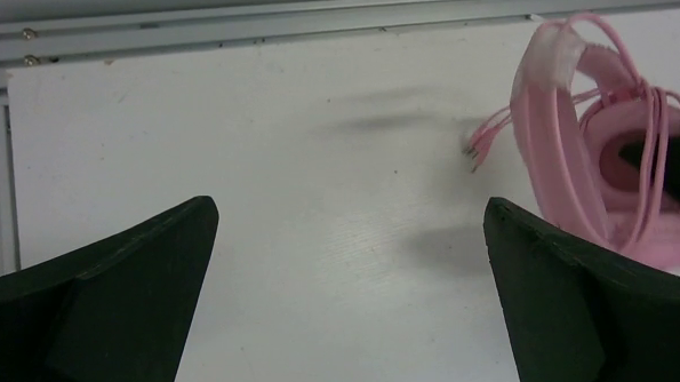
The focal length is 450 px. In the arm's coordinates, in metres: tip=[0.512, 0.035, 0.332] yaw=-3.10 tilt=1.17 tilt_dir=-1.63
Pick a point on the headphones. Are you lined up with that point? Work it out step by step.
Headphones: at (615, 205)
Where the gripper would land, going straight down: (287, 257)
Gap right in the image ≈ 0.247 m
Gap up in the image ≈ 0.035 m
Image right, in the arm's axes = (cos(yaw), sin(yaw)) = (cos(-3.10), sin(-3.10)) = (-0.999, -0.042)
Image up, in the arm's axes = (-sin(yaw), cos(yaw)) = (0.042, -0.999)
Move = gap right × image right + gap up × image up = 0.247 × (-0.999, -0.042) + 0.035 × (0.042, -0.999) = (-0.245, -0.045) m
Goal = tip + move = (0.512, 0.035) + (-0.245, -0.045) = (0.267, -0.010) m
Length of the move = √((-0.245)² + (-0.045)²) = 0.249 m
Lined up (within 0.02 m)? 0.249 ≥ 0.02, so no
